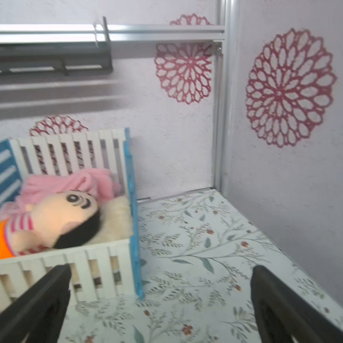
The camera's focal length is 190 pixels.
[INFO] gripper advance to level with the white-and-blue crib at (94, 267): 13.9cm
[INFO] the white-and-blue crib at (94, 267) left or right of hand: left
